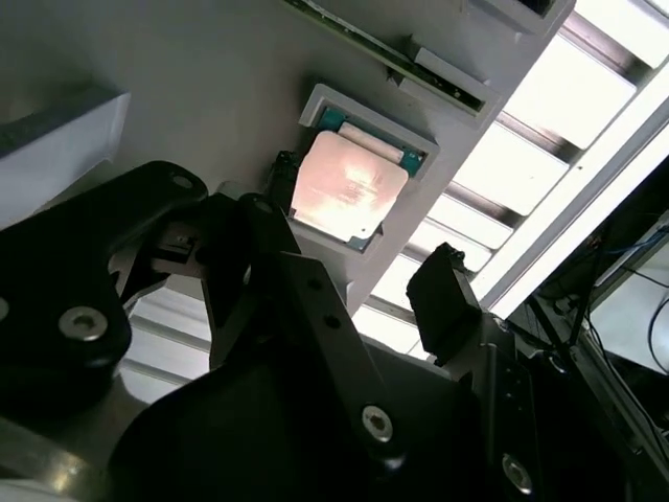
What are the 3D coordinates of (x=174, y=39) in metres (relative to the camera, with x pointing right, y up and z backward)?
(-0.062, 0.081, -0.159)

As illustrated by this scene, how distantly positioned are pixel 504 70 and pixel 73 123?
161 mm

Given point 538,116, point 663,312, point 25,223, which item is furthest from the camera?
point 663,312

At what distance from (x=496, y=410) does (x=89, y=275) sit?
7.7 centimetres

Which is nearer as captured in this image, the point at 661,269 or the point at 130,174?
the point at 130,174

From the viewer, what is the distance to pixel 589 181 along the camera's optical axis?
0.651 ft

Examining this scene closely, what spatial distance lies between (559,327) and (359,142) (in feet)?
3.354

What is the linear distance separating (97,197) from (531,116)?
17.4cm

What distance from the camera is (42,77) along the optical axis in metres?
0.168

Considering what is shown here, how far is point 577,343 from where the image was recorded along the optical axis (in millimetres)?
999

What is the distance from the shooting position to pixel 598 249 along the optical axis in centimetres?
106.1

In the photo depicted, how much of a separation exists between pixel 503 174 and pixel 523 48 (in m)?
0.057

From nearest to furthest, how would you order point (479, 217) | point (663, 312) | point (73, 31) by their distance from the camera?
point (73, 31), point (479, 217), point (663, 312)

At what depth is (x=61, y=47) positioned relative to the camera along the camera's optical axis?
162 mm

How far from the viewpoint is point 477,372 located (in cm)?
9.3

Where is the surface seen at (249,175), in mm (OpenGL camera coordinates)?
(-38, 34, -190)

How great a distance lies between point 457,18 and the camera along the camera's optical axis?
0.506 ft

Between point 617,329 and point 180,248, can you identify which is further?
point 617,329

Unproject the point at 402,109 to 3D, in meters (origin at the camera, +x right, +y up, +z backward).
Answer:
(0.029, 0.058, -0.173)

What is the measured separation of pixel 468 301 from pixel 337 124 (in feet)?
0.283

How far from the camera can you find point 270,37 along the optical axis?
0.159 m

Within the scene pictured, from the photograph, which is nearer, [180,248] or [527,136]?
[180,248]

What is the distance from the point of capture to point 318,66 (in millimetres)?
164
